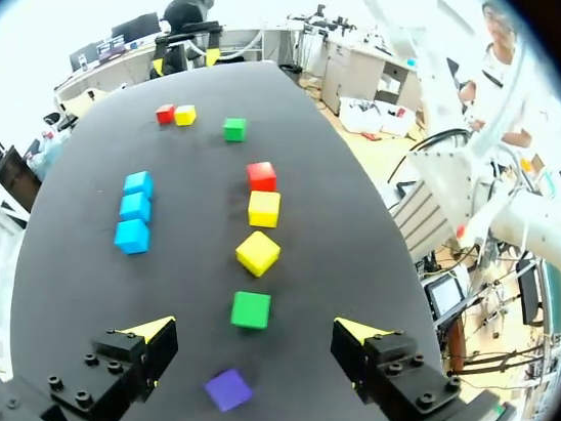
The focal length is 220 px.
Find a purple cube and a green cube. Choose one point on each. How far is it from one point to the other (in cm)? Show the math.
Purple cube: pixel (226, 389), depth: about 15.2 cm
Green cube: pixel (252, 309), depth: about 18.6 cm
Gap across the image: about 6.9 cm
Depth gap = 18.6 - 15.2 = 3.4 cm
Straight-line distance = sqrt(gap across the image^2 + depth gap^2) = sqrt(6.9^2 + 3.4^2) = 7.7 cm
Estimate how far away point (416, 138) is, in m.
1.685
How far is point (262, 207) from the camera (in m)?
0.235
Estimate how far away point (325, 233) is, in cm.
25.6
